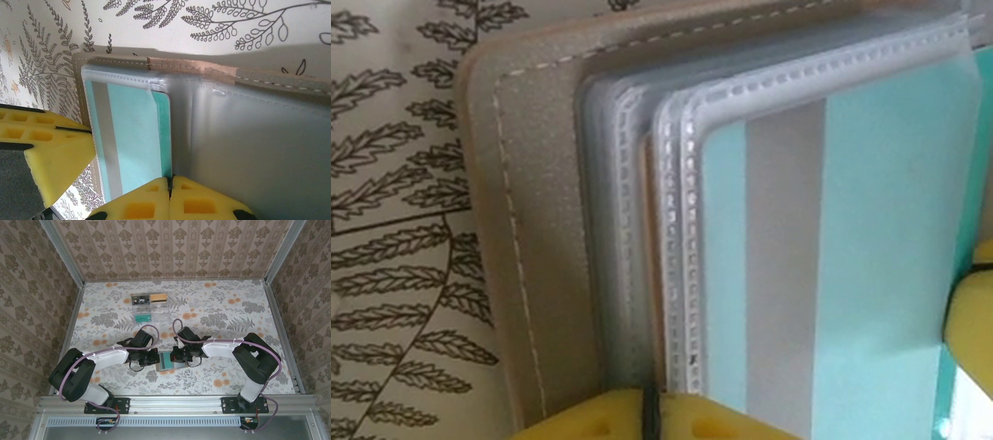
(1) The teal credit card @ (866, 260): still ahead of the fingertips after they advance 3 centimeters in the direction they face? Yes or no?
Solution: no
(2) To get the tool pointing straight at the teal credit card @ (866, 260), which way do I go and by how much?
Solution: right 3 centimeters, up 2 centimeters
